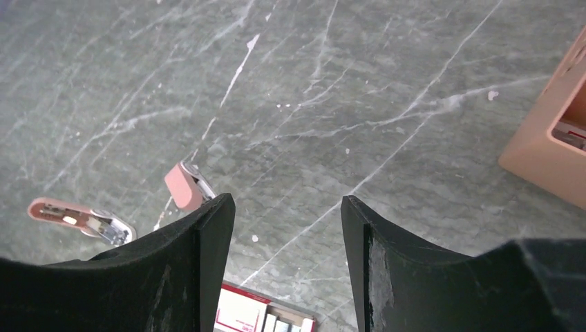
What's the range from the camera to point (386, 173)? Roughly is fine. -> 11 in.
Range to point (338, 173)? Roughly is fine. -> 12 in.
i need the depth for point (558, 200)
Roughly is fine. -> 10 in.
